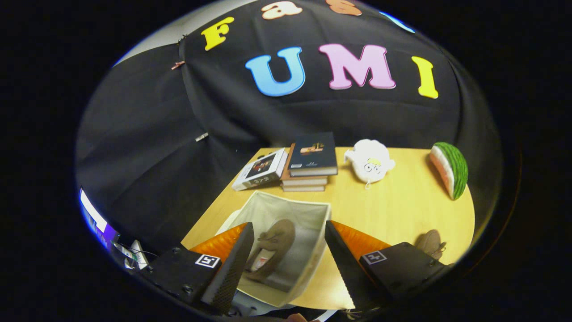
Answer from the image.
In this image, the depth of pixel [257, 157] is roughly 88.8cm.
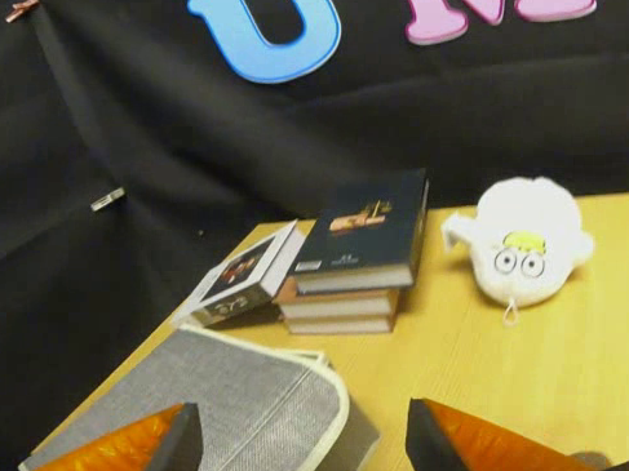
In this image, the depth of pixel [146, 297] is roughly 115.9cm.
